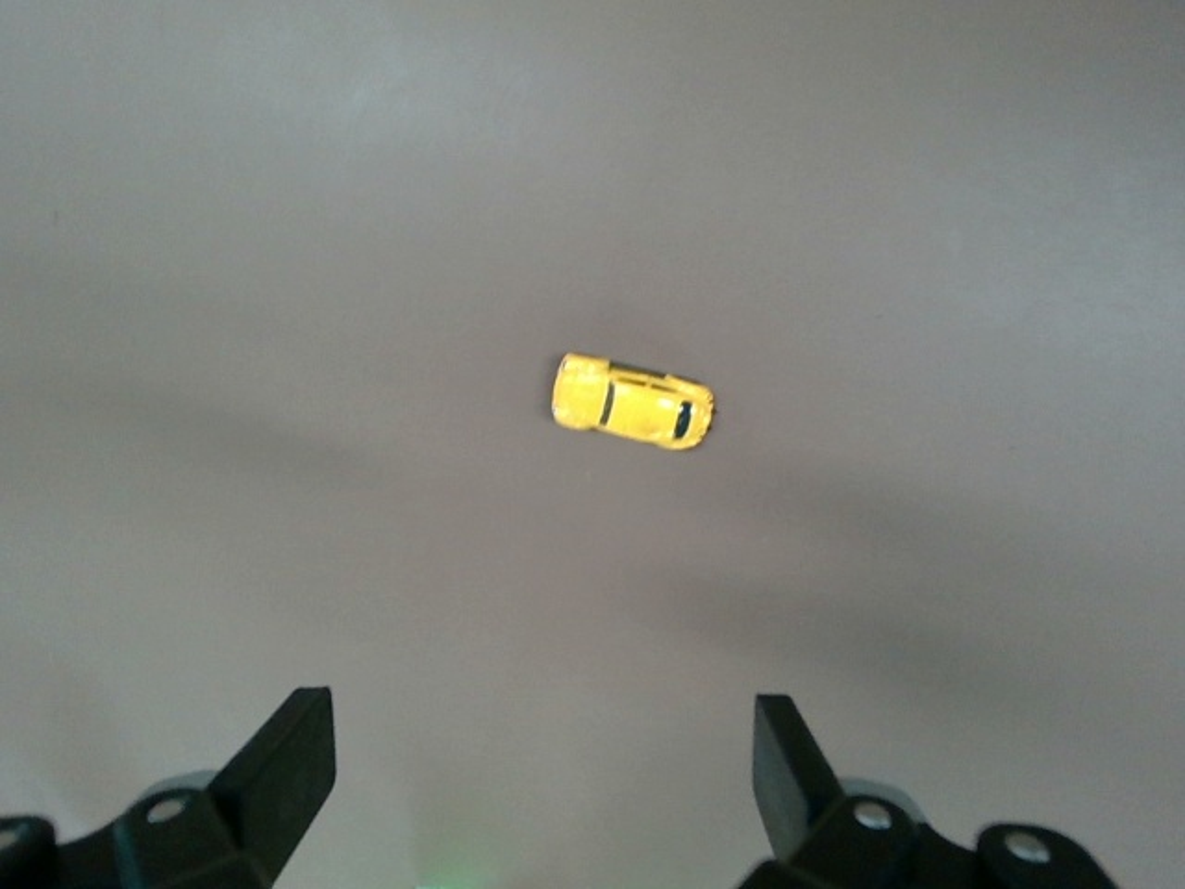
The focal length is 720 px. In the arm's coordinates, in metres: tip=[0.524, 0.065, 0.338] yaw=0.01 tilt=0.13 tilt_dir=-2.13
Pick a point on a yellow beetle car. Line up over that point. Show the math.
Yellow beetle car: pixel (632, 402)
Spot straight below the gripper: (609, 432)
Error right in the image: about 0.014 m
Error up in the image: about 0.020 m
Image right, in the arm's axes = (cos(yaw), sin(yaw)) = (cos(0.01), sin(0.01)) = (1.000, 0.010)
Image up, in the arm's axes = (-sin(yaw), cos(yaw)) = (-0.010, 1.000)
Move = error right * image right + error up * image up = 0.014 * (1.000, 0.010) + 0.020 * (-0.010, 1.000) = (0.014, 0.020) m
Target = tip + move = (0.524, 0.065) + (0.014, 0.020) = (0.538, 0.085) m
Distance to move = sqrt(0.014^2 + 0.020^2) = 0.024 m
Lined up already (within 0.02 m)? 0.024 >= 0.02, so no
